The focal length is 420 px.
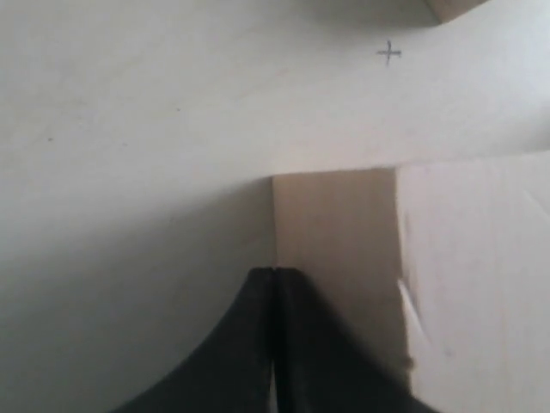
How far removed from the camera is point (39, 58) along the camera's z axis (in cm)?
12.5

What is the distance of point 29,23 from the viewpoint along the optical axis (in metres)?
0.124

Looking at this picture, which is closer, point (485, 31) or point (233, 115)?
point (233, 115)

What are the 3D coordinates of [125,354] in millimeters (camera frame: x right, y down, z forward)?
(-46, 52, 132)

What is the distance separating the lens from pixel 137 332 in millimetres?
133

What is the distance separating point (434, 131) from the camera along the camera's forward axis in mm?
160

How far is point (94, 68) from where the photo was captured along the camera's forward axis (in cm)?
12.8

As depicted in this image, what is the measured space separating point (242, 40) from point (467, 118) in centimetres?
9.1

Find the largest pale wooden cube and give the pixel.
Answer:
(344, 224)

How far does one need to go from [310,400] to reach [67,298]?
0.095 m

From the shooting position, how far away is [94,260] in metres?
0.129

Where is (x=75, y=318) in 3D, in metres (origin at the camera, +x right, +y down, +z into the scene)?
(-0.059, 0.039, 0.128)

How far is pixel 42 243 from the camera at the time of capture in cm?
12.6

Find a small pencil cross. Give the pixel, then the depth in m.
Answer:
[388, 53], 0.154 m

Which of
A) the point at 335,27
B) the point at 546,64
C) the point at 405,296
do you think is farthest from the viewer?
the point at 546,64

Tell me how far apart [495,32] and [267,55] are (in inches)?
3.66

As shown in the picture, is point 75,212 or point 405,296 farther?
point 75,212

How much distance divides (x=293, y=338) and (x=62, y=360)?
0.276ft

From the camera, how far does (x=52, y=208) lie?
0.414 ft
